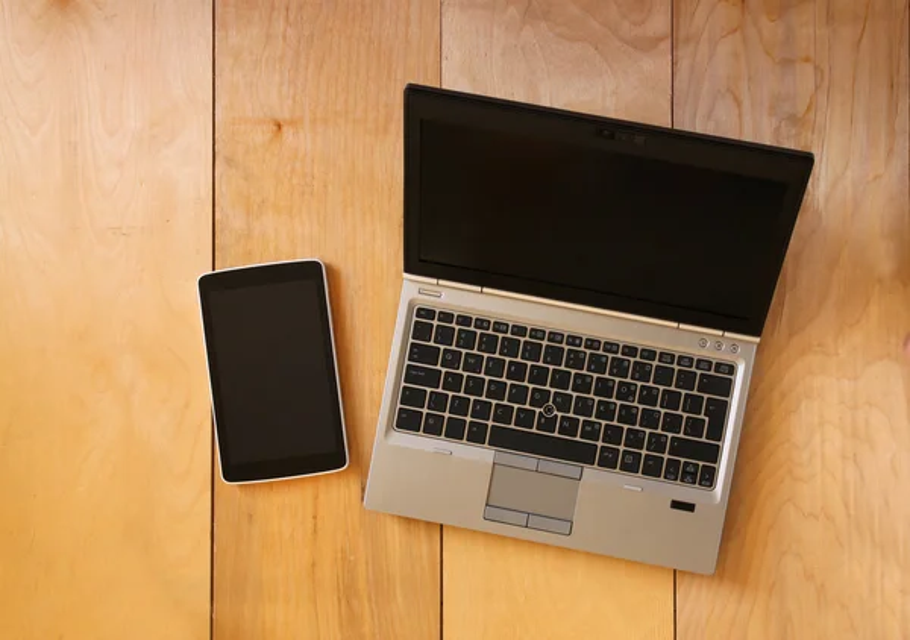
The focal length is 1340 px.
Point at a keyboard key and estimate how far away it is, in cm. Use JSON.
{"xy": [543, 445], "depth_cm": 114.4}
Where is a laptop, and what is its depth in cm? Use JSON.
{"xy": [578, 326], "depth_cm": 114.8}
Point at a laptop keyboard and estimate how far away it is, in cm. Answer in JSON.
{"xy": [564, 398], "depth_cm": 114.4}
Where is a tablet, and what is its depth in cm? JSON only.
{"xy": [273, 372], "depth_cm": 117.2}
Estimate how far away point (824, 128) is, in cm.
119.4
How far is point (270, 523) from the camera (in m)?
1.179
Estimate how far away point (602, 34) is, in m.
1.196
